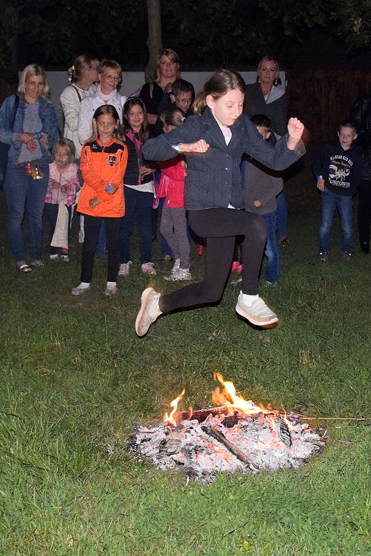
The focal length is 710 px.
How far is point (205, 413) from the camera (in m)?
4.88
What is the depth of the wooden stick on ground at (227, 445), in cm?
443.8
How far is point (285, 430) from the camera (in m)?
4.58
